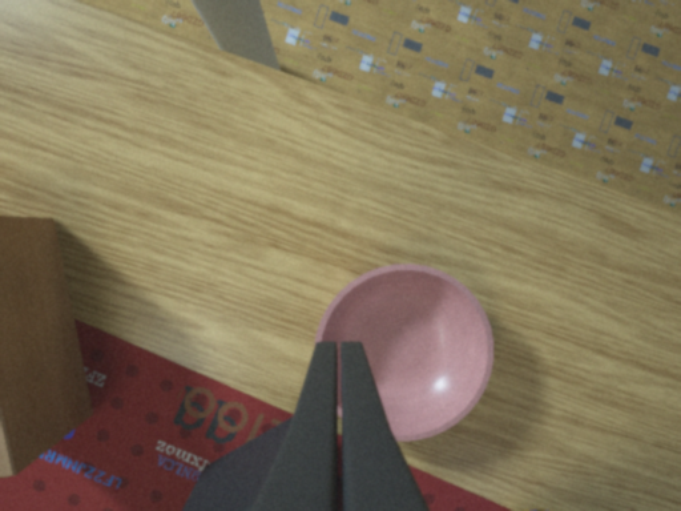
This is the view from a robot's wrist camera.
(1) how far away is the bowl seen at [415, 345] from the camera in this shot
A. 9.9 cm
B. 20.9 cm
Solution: B.
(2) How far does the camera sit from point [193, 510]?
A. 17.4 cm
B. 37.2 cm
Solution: A.
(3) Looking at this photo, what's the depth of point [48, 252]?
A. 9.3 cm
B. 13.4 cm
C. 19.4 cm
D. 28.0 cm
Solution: C.
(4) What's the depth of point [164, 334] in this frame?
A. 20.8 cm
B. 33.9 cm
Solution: A.
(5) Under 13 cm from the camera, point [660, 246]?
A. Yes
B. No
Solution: B.
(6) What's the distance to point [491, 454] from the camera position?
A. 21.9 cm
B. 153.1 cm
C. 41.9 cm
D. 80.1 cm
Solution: A.
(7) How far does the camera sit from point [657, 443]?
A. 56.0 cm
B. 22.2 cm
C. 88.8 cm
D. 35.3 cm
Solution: B.
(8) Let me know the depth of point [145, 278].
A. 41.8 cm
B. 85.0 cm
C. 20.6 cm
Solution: C.
